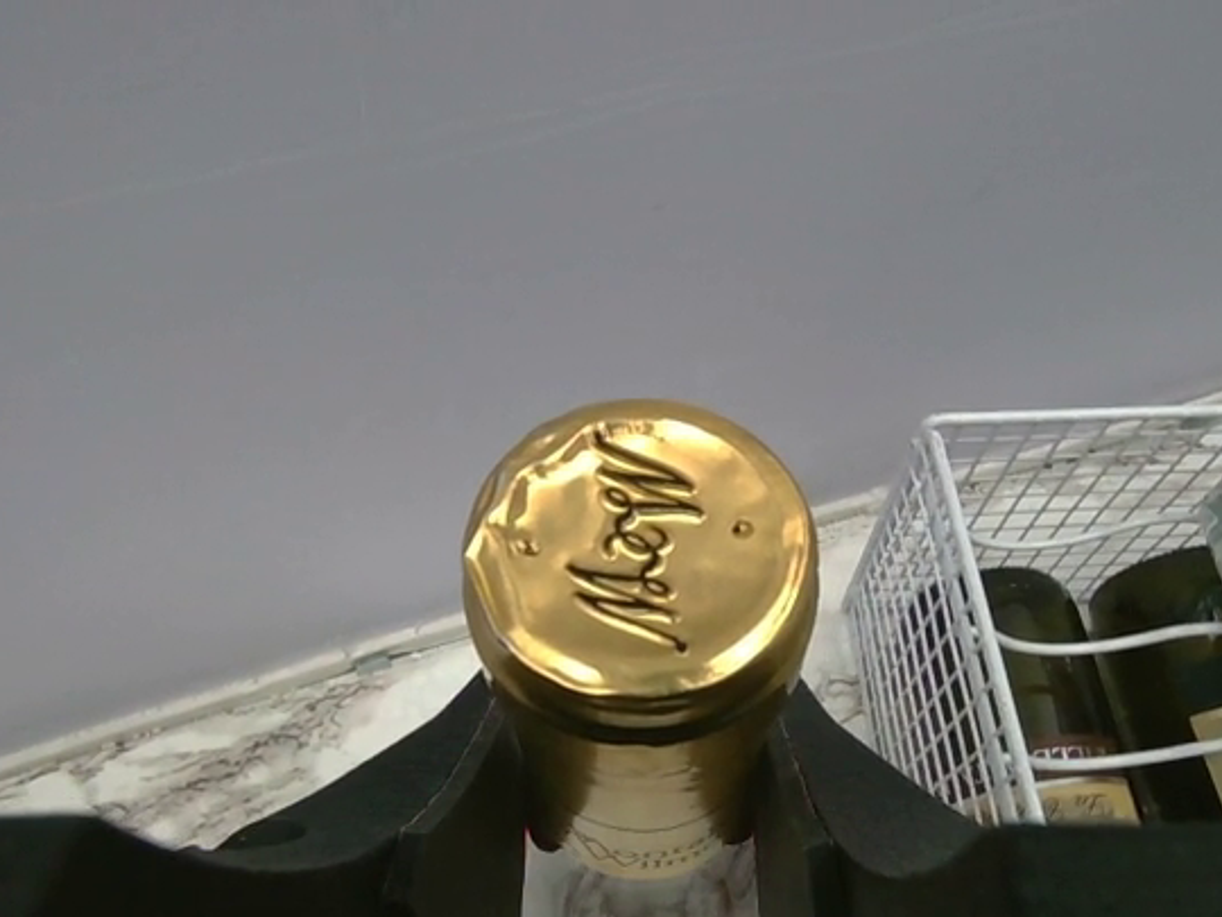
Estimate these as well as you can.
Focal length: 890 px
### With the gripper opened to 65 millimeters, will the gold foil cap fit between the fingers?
yes

